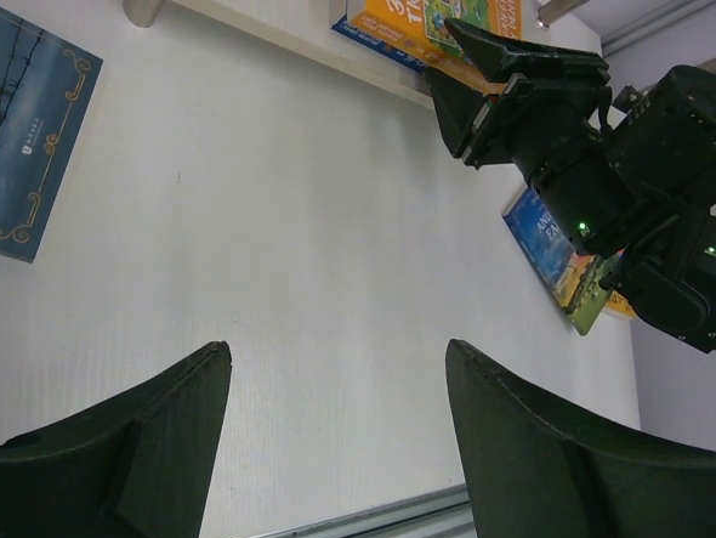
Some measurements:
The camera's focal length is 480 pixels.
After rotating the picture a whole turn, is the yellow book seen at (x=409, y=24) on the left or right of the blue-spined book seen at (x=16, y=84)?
right

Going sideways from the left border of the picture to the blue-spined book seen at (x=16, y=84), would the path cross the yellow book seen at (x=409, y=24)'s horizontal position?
no

